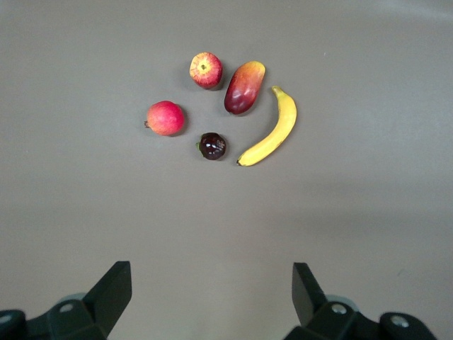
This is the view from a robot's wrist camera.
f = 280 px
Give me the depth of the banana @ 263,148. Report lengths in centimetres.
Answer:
Around 59.3 centimetres.
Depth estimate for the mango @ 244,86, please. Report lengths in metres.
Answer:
0.569 metres or so.
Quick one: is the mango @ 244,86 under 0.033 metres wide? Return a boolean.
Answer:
false
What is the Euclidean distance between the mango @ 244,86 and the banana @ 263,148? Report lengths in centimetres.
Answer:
My estimate is 13.5 centimetres.
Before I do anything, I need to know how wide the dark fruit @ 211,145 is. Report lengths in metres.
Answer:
0.055 metres
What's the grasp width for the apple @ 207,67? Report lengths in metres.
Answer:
About 0.068 metres across.
